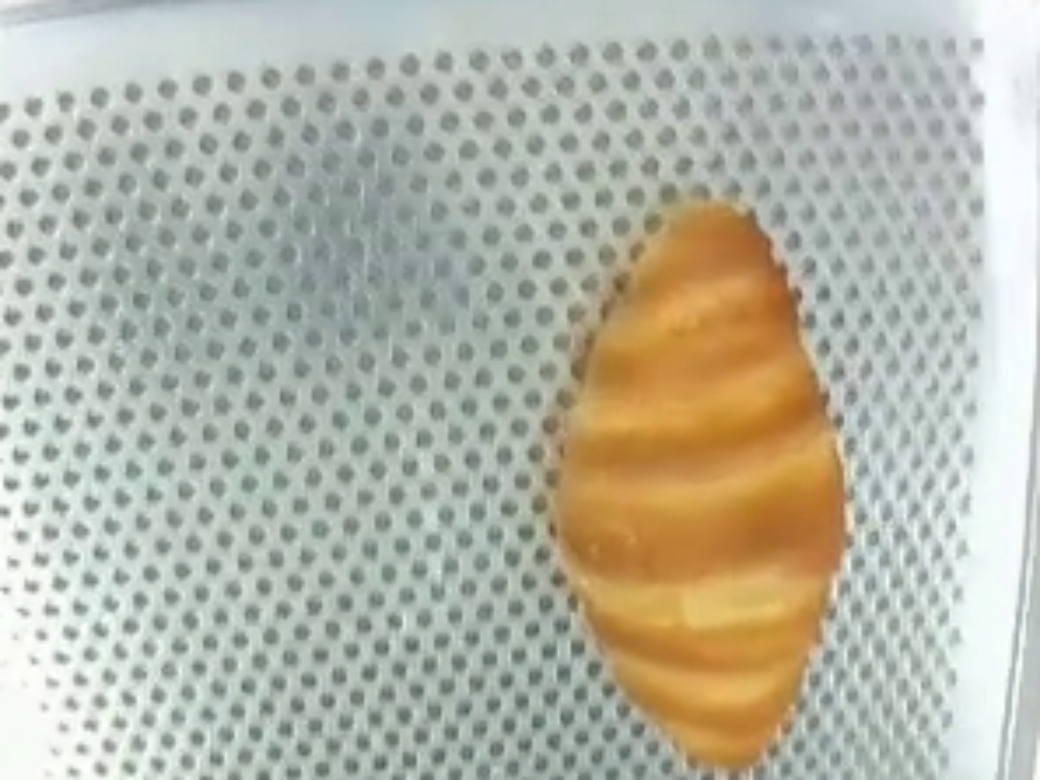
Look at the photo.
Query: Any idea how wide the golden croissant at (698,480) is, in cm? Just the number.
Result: 6.8
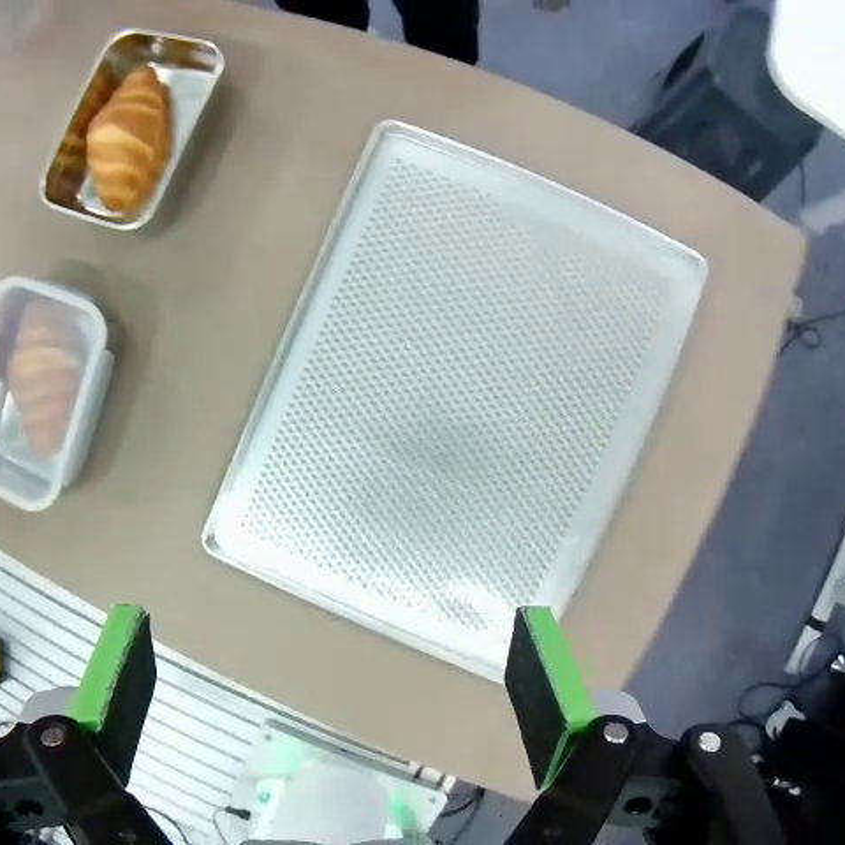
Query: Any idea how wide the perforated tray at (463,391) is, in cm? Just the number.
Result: 31.1
